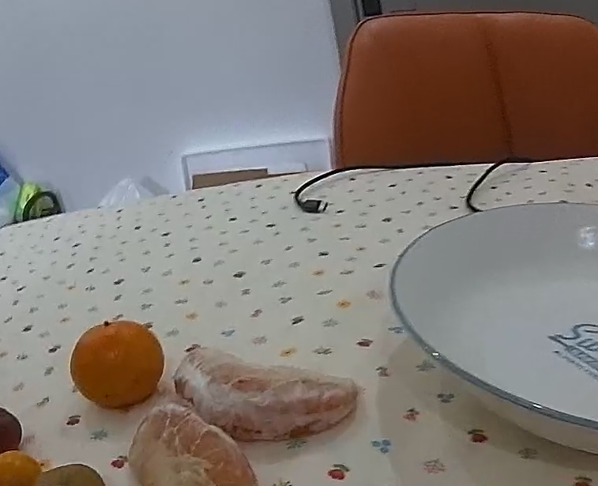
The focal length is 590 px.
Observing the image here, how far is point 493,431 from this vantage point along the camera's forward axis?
8.29 inches

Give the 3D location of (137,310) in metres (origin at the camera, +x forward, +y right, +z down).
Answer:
(0.352, -0.099, 0.040)

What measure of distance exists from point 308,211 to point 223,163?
1.369m

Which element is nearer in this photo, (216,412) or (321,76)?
(216,412)

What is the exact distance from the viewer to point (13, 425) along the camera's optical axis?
22.7cm

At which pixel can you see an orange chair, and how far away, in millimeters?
(509,96), 718 millimeters

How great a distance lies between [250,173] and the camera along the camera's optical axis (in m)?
1.765

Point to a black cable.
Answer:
[314, 205]

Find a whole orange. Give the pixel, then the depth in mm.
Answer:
(118, 362), 248 mm

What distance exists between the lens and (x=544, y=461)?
0.626 feet

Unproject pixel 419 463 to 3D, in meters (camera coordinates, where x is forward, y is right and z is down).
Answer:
(0.200, 0.045, 0.077)

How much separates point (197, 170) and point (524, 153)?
49.57 inches

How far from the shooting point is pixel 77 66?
1770mm

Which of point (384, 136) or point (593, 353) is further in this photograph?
point (384, 136)

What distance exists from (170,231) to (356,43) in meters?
0.353

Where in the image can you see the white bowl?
(524,261)

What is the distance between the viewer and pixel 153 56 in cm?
174.4

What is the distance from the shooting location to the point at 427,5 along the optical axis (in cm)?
158.1

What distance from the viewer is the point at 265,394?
218 mm

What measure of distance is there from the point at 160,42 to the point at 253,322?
160.6 centimetres

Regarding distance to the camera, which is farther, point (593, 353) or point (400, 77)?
point (400, 77)
